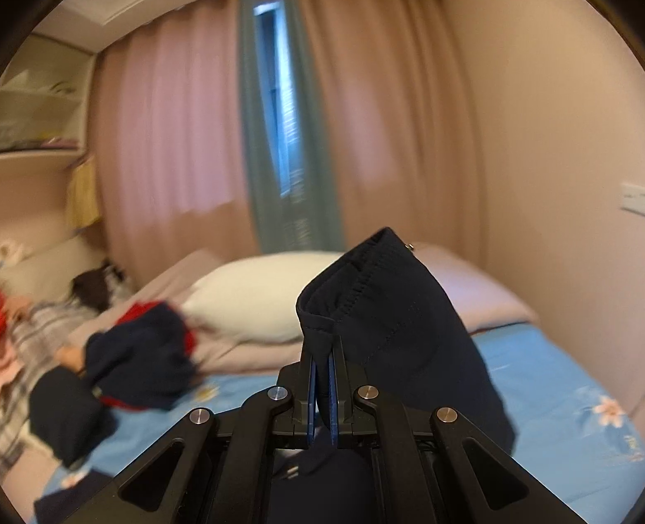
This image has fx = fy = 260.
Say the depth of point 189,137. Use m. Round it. 1.08 metres.
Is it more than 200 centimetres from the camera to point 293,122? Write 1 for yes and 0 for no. 0
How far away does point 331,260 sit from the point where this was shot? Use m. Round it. 0.68 metres.
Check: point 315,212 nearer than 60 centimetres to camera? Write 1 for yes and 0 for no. 0
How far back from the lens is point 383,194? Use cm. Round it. 122 centimetres.
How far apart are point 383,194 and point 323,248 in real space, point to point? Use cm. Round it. 41 centimetres.
